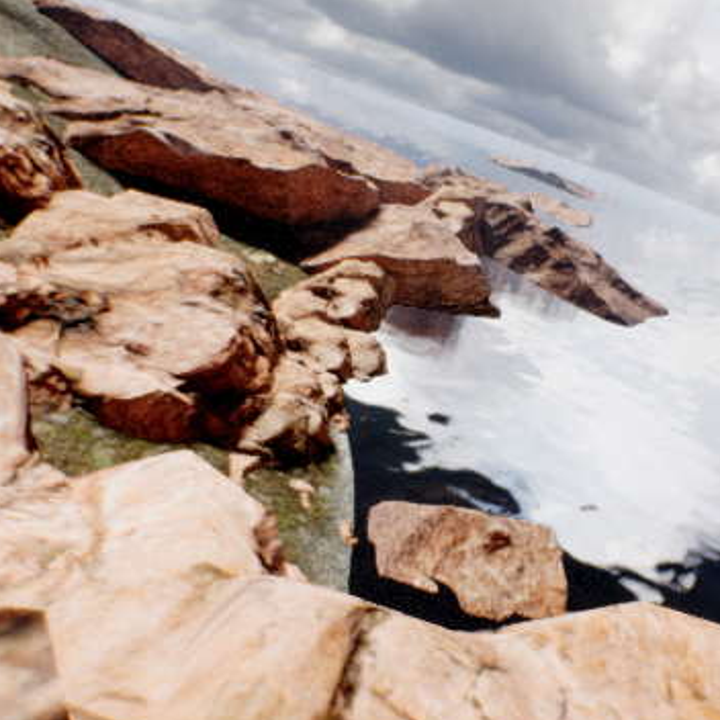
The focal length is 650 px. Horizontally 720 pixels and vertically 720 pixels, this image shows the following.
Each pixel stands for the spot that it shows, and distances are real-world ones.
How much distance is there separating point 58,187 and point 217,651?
2318 inches

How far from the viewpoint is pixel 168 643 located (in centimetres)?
994

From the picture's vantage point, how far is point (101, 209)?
59447mm

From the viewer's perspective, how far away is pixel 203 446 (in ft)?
138

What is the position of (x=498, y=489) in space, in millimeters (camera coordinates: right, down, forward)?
(11176, 10407, 50835)

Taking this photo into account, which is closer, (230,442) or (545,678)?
(545,678)

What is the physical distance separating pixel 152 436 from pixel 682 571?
127ft

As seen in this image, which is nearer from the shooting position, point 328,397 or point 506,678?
point 506,678

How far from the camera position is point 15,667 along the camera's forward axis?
452cm

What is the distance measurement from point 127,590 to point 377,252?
2768 inches

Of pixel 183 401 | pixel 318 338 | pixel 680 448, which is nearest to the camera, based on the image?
pixel 183 401

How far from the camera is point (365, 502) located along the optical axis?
4573 cm

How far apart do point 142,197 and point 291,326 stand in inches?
776

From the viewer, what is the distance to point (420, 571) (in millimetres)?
40628

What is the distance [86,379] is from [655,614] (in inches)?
1385

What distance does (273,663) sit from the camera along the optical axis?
332 inches

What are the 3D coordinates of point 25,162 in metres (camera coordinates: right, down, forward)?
(-25.72, -15.58, 57.42)

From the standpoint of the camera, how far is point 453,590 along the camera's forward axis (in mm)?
39865

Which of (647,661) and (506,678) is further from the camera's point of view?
(647,661)

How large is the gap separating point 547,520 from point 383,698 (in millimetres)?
43503

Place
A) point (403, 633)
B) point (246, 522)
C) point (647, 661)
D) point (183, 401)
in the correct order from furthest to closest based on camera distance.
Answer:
1. point (183, 401)
2. point (246, 522)
3. point (647, 661)
4. point (403, 633)

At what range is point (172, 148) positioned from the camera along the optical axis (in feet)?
250

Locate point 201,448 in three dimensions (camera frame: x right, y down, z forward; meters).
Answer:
(-9.09, 5.42, 41.74)
